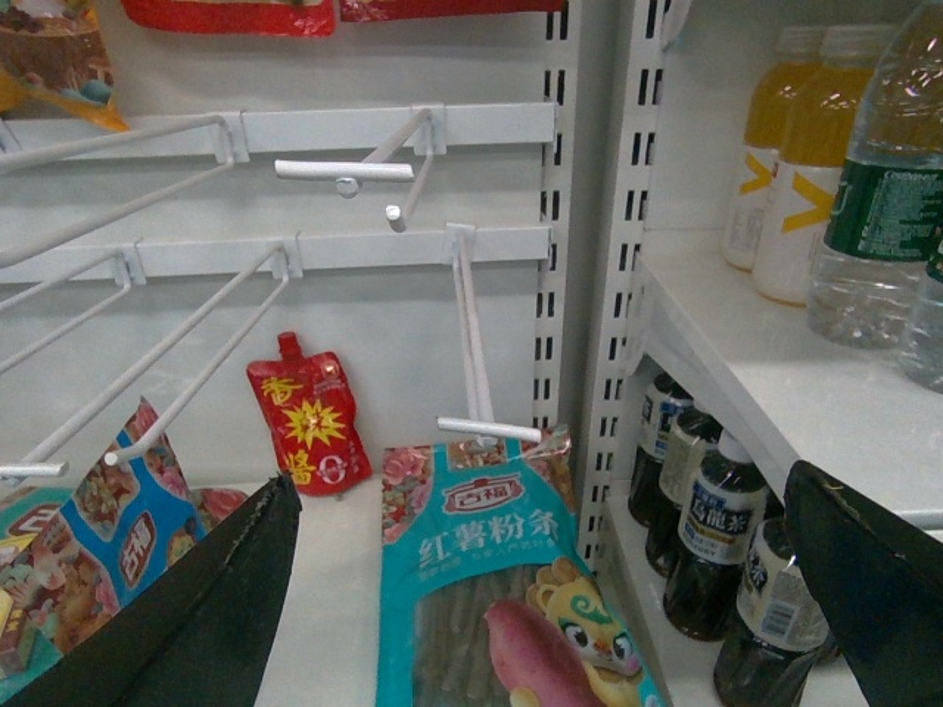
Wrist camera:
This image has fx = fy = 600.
### How wide is the red pouch located at [302, 391], so I know how far to open the claw? Round it.
9 cm

### Which has more distance from the camera: the snack pouch located at [495, 617] or the red pouch located at [302, 391]?
the red pouch

### what's the real distance the red pouch located at [302, 391] to the snack pouch located at [495, 617]
Round it.
29 cm

